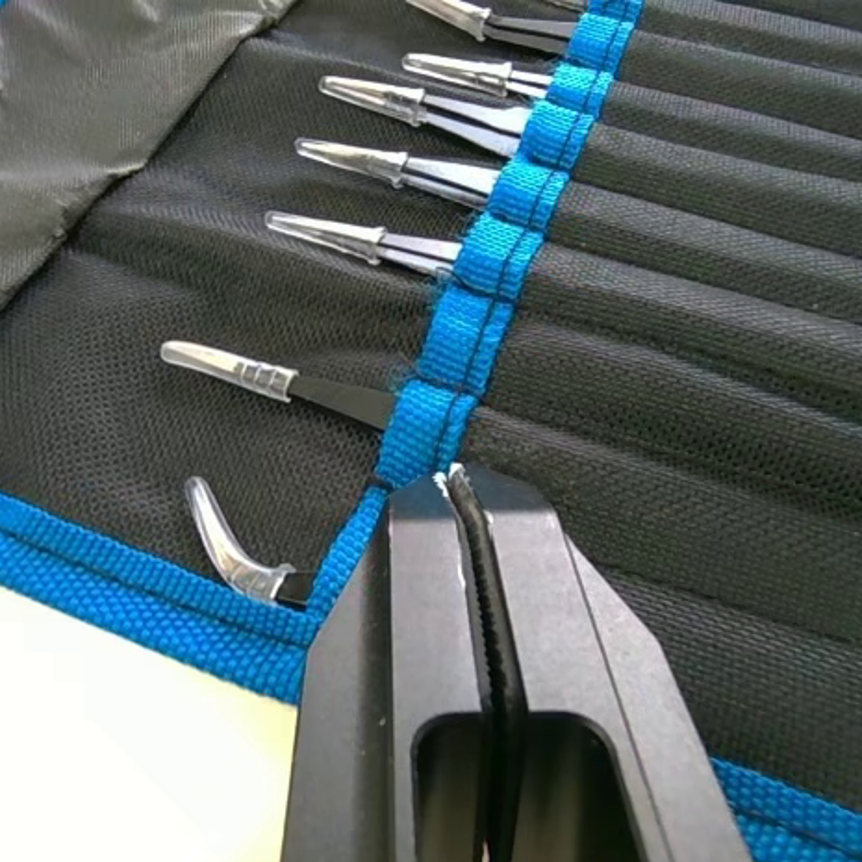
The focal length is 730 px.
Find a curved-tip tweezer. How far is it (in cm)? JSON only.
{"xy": [494, 128], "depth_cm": 14.5}
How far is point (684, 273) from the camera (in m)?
0.123
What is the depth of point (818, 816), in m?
0.083
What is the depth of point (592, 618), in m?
0.066
